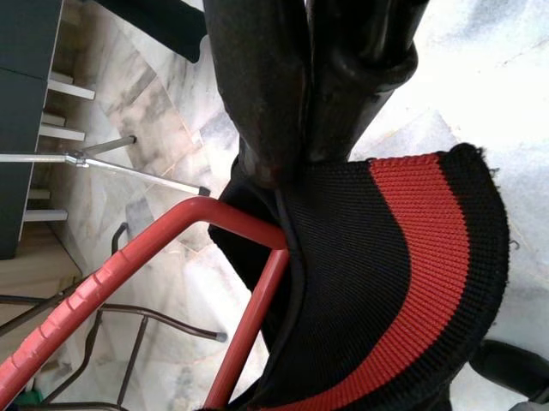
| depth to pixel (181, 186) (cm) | 99.4 |
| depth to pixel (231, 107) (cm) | 6.3 |
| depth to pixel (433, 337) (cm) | 5.8 |
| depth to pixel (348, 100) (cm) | 6.5 |
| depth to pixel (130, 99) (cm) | 130.7 |
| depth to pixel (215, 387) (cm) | 14.4 |
